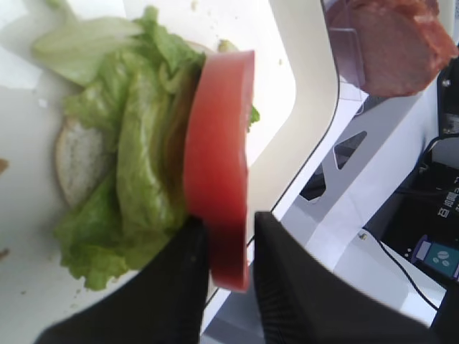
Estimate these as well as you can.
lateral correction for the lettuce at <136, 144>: Left.
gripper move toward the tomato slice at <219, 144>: Left by 0.4 cm, then up by 3.8 cm, then back by 1.1 cm.
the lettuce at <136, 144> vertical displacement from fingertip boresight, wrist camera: Up by 3.6 cm.
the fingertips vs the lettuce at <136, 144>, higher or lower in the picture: Lower.
